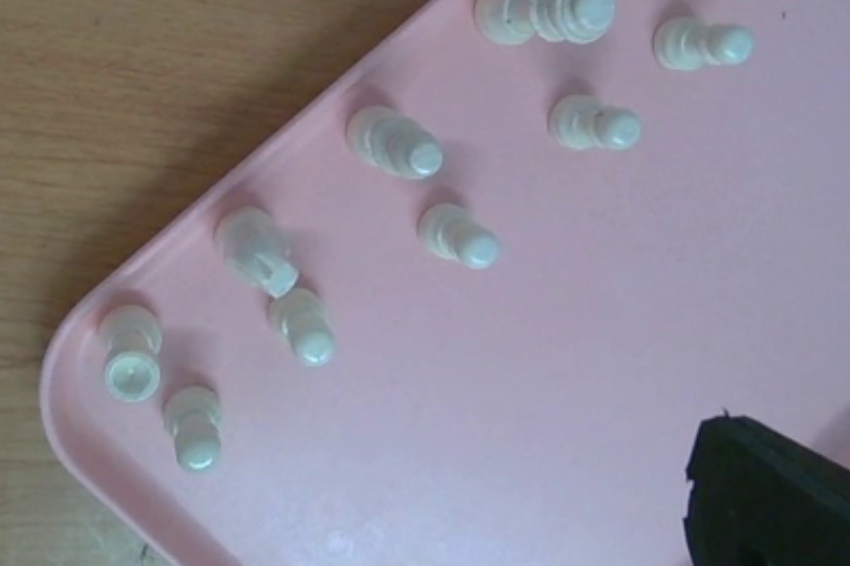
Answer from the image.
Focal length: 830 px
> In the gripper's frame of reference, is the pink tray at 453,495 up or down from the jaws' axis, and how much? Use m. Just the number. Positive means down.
0.128
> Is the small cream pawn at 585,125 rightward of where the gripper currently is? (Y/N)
Y
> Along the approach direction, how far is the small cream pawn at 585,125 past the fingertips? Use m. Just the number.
0.145
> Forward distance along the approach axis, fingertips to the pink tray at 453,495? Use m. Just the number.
0.118
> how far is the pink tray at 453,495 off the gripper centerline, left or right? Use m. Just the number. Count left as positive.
-0.045
